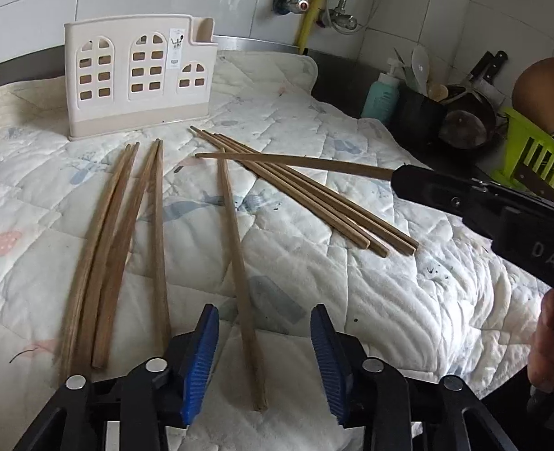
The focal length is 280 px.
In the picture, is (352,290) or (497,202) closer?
(497,202)

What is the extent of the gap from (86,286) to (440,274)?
25.4cm

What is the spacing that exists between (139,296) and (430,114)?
1.871 feet

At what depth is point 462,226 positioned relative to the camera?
275 mm

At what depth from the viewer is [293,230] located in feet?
0.671

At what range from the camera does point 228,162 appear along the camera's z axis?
26.2cm

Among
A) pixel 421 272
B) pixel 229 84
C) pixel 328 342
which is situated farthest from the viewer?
pixel 229 84

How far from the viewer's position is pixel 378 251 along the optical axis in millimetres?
207

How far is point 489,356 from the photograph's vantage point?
0.191 meters

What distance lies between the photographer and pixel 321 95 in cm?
62.8

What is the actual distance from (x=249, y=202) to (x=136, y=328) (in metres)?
0.130

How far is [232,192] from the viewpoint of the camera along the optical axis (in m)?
0.222

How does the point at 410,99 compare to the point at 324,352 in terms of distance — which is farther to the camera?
the point at 410,99

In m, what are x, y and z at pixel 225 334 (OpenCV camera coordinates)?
(-0.026, 0.055, 0.130)

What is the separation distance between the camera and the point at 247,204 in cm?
21.7

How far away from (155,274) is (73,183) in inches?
5.25

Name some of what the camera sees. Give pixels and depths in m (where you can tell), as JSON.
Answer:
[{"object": "white quilted mat", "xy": [353, 284], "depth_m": 0.175}, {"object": "teal bottle", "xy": [382, 96], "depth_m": 0.521}, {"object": "cream utensil holder", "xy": [138, 73], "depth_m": 0.255}, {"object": "green rack", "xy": [542, 159]}, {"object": "single chopstick", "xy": [238, 266], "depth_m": 0.166}]

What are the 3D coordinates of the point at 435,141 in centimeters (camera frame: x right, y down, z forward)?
(34.0, -18.3, 51.0)
